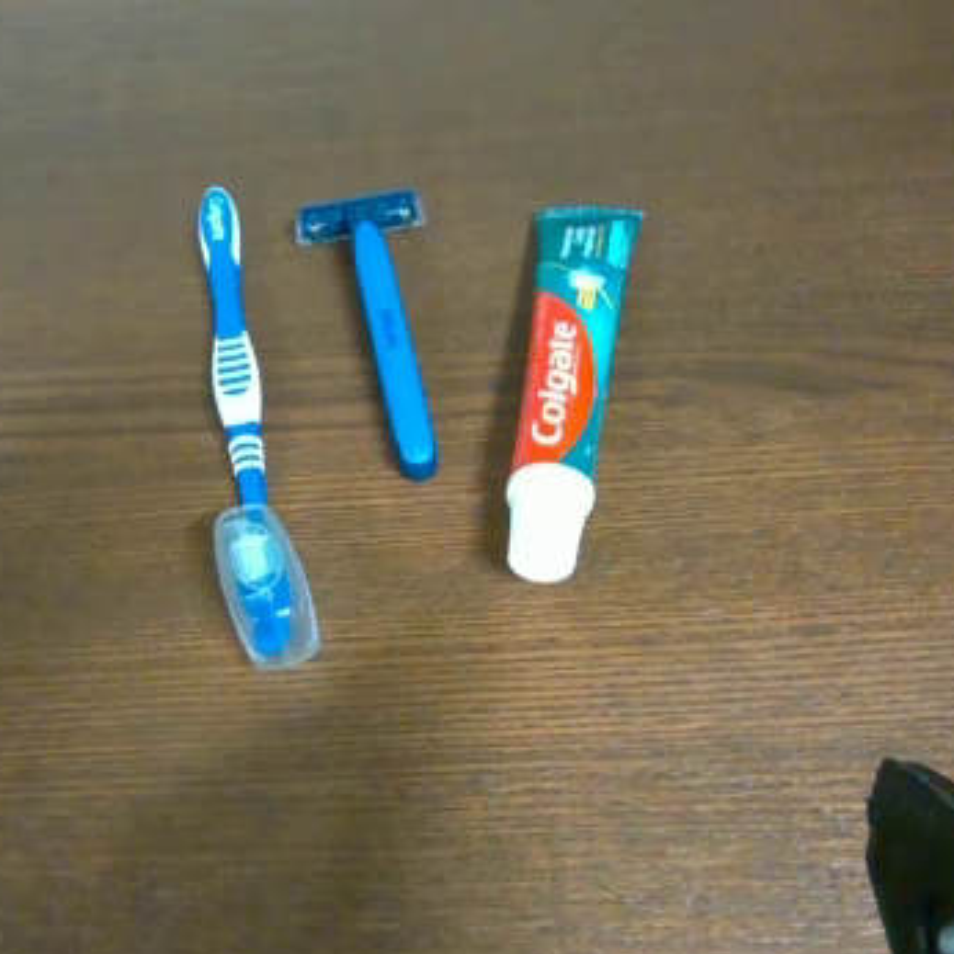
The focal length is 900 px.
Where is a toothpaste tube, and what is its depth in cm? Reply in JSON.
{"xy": [585, 232], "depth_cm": 28.3}
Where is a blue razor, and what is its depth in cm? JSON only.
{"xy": [390, 210], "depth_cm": 30.3}
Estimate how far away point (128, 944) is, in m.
0.184
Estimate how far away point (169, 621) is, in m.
0.227
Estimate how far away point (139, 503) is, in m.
0.249
